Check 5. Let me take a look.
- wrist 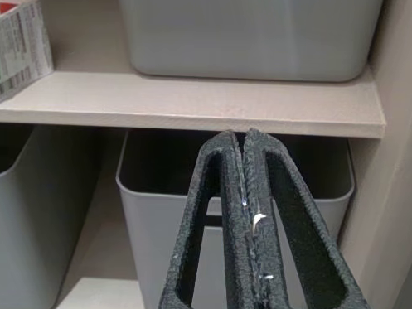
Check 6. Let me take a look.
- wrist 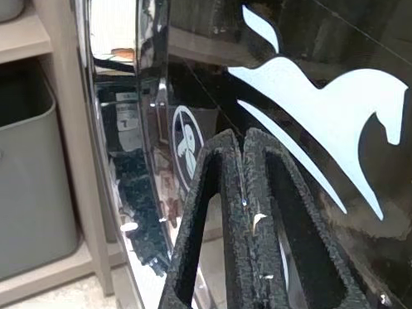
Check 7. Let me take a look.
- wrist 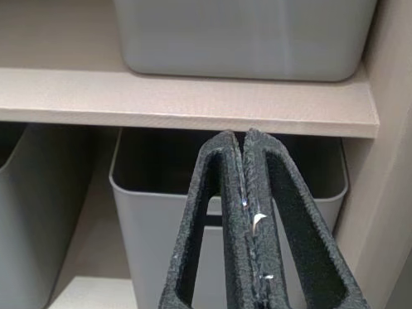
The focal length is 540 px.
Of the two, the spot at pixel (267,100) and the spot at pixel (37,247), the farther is the spot at pixel (37,247).
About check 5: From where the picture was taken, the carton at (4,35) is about 18.6 in away.
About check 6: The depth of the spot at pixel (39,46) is 23.9 in.
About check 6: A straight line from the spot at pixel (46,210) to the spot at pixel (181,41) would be 22.9 in long.
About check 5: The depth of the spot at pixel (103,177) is 37.7 in.
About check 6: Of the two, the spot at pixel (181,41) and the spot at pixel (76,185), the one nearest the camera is the spot at pixel (181,41).
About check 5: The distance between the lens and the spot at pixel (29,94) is 20.3 in.
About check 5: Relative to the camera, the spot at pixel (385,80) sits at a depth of 19.0 in.
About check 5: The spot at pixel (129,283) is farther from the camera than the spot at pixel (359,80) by 11.9 in.
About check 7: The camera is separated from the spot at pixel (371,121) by 19.0 in.
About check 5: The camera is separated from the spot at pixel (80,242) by 34.3 in.
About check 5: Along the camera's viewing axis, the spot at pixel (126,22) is 19.5 in out.
